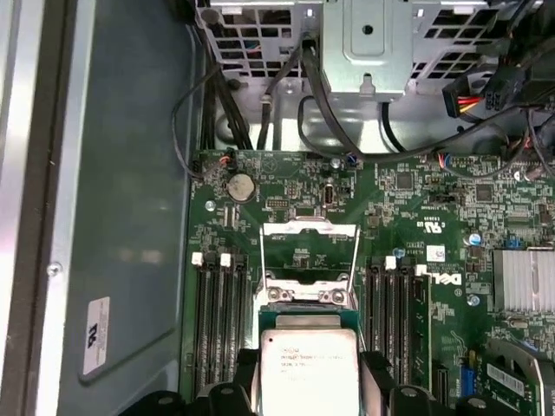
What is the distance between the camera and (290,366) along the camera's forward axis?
0.149m

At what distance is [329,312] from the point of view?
0.159 meters

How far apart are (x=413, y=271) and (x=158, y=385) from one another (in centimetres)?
18.7

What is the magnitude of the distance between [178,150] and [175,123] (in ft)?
0.059

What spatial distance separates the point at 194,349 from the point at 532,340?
9.50 inches

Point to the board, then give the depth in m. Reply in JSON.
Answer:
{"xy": [408, 199], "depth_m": 0.256}

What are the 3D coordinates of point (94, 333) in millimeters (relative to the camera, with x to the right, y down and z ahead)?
(-78, 52, 147)

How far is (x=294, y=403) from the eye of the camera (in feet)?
0.484

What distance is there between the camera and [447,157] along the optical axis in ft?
0.781

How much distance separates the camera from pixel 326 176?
0.261 meters

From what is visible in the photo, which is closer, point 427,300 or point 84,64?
point 84,64

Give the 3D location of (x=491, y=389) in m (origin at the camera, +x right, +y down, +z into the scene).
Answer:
(0.133, 0.109, 0.209)

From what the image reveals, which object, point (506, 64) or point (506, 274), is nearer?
point (506, 64)

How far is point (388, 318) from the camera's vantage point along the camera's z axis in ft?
0.800

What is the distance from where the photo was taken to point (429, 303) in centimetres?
21.6

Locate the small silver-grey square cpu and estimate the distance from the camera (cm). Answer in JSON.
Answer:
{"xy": [310, 376], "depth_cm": 14.8}

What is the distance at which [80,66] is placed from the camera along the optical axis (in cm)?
11.9

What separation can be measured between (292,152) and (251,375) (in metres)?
0.174

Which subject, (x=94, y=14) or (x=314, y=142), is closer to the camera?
(x=94, y=14)
